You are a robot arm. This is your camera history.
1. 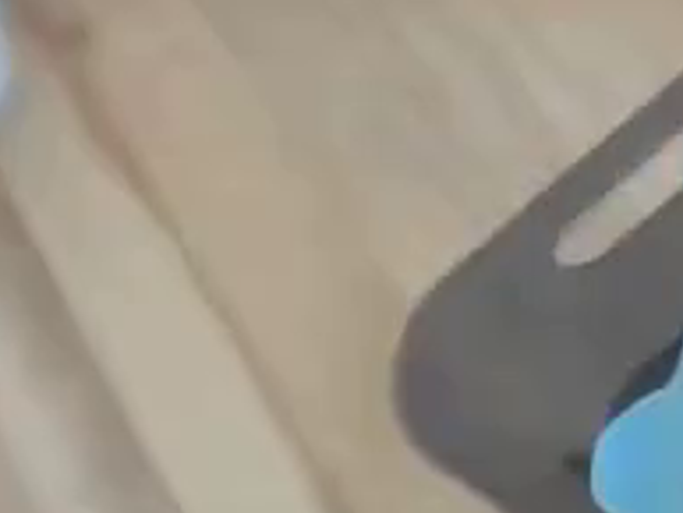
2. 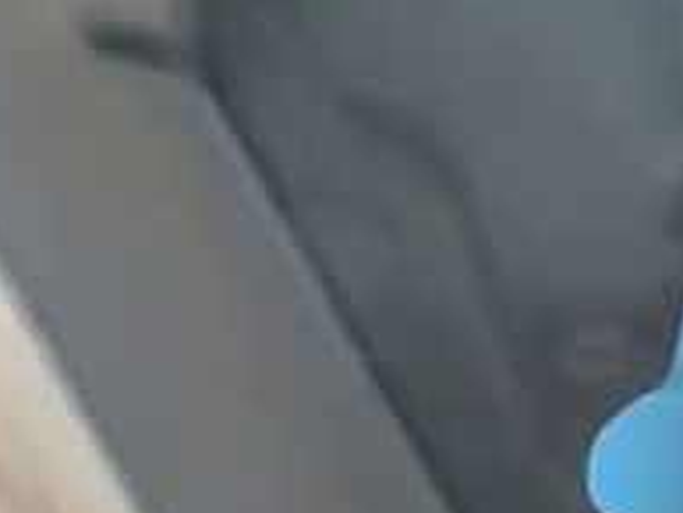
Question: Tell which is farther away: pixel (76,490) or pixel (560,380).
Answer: pixel (76,490)

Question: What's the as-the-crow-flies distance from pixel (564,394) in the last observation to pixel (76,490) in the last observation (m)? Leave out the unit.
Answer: 0.087

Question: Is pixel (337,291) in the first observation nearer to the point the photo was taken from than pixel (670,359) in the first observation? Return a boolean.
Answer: false

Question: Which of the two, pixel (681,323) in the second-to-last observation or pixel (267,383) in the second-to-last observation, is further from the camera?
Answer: pixel (267,383) in the second-to-last observation

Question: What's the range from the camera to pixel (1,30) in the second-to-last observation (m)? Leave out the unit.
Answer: 0.455

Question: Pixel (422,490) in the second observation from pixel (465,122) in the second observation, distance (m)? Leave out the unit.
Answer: 0.056

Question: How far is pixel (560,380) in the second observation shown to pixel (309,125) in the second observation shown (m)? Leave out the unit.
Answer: 0.054

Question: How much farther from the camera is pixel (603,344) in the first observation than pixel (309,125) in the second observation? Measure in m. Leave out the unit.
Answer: 0.080

